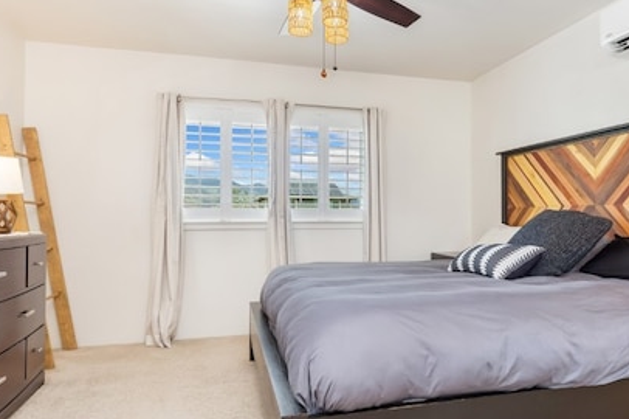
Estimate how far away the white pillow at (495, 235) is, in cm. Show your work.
Endpoints: (475, 244), (520, 228)
True span ≈ 35.5 cm
Span in the image = √((520 - 475)² + (244 - 228)²) = 48 px
Focal length ≈ 470 px
Depth = focal length · true span / span in the image = 470 · 35.5 / 48 = 347.6 cm
